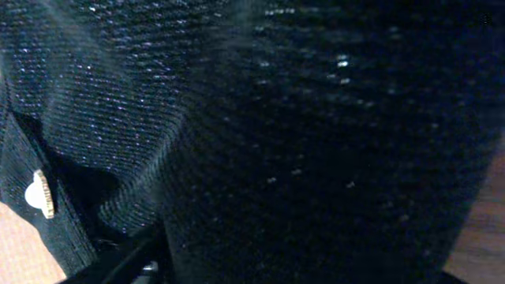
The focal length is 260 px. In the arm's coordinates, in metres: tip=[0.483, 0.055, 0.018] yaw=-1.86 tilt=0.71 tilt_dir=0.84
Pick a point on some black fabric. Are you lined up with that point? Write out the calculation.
Black fabric: pixel (300, 126)
Going straight down, the gripper lands at: (251, 233)
Error right in the image ~ 0.021 m
Error up in the image ~ 0.042 m
Image right, in the arm's axes = (cos(yaw), sin(yaw)) = (cos(-1.86), sin(-1.86)) = (-0.285, -0.958)
Image up, in the arm's axes = (-sin(yaw), cos(yaw)) = (0.958, -0.285)
Move = error right * image right + error up * image up = 0.021 * (-0.285, -0.958) + 0.042 * (0.958, -0.285) = (0.034, -0.032) m
Goal = tip + move = (0.483, 0.055) + (0.034, -0.032) = (0.517, 0.023) m
Distance to move = sqrt(0.034**2 + (-0.032)**2) = 0.047 m
Lined up (within 0.02 m)? 0.047 >= 0.02, so no
